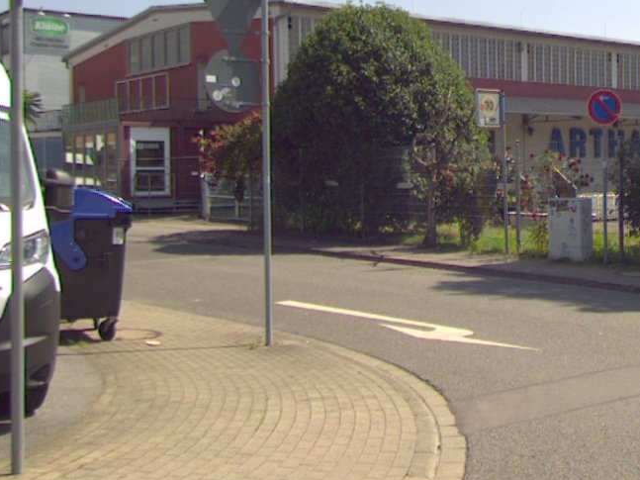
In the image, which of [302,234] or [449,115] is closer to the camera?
[449,115]

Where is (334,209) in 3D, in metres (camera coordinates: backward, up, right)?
(-23.66, 0.72, 0.40)

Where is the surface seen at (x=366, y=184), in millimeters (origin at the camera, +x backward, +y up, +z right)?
(-22475, 1229, 1109)

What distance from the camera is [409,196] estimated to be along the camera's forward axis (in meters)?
21.9

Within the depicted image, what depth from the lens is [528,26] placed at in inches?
1705

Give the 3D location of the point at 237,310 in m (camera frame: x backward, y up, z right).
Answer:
(-12.90, -0.86, -1.01)

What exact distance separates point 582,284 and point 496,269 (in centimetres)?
196

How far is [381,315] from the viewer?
1187 cm

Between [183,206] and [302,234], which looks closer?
[302,234]

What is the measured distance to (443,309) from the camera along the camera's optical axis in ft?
39.5

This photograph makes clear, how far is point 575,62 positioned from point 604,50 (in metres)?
2.40

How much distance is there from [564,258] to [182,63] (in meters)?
29.0

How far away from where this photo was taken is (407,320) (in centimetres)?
1139

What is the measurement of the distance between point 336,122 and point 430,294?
9486 mm

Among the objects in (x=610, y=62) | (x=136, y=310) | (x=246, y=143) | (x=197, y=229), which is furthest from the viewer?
(x=610, y=62)

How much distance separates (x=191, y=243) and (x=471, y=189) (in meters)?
7.88

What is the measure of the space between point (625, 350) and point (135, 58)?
134 ft

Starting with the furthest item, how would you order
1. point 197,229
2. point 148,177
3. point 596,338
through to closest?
1. point 148,177
2. point 197,229
3. point 596,338

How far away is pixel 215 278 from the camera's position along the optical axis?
16.7 metres

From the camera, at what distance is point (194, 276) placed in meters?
17.2

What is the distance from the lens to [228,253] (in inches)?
838

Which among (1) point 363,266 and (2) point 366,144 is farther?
(2) point 366,144

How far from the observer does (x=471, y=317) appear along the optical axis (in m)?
11.3
